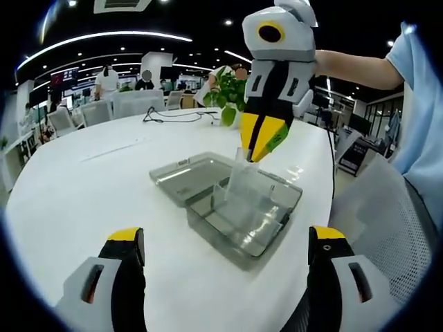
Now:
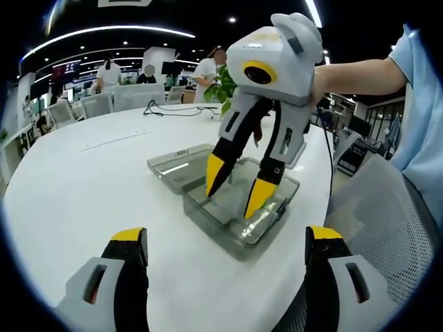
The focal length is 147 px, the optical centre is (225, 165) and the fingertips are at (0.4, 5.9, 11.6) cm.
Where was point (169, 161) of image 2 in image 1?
[171, 172]
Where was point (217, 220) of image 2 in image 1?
[220, 231]
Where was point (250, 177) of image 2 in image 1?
[254, 186]
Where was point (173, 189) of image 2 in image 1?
[177, 203]
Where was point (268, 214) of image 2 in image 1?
[272, 223]
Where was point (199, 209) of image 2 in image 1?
[202, 221]
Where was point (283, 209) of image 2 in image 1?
[287, 218]
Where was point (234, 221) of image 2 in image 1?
[237, 231]
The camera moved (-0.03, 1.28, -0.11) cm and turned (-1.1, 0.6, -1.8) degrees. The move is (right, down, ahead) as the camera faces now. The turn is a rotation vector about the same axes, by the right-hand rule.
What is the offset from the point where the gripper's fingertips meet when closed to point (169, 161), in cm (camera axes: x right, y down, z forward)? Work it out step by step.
In image 1: (171, 172)
Lens distortion: small
With the camera's turn undone = (171, 172) rotated by (1.1, -0.6, 1.8) degrees = (169, 167)
Parallax in y = 167 - 161 = 6 px, too small to triangulate
Depth: about 26.6 cm
Right of the camera: about -10.7 cm
Down from the camera: about -0.7 cm
From the fingertips = (right, down, depth) - fingertips = (-10.7, -0.7, 26.6) - (0.4, 5.9, 11.6) = (-11.1, -6.6, 15.0) cm
Between the fingers? no
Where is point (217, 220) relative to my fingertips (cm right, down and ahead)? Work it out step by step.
In image 1: (220, 231)
Lens distortion: too large to triangulate
Depth: about 14.5 cm
Right of the camera: about -0.8 cm
Down from the camera: about 5.7 cm
From the fingertips = (right, down, depth) - fingertips = (-0.8, 5.7, 14.5) - (0.4, 5.9, 11.6) = (-1.2, -0.2, 2.9) cm
Between the fingers? no
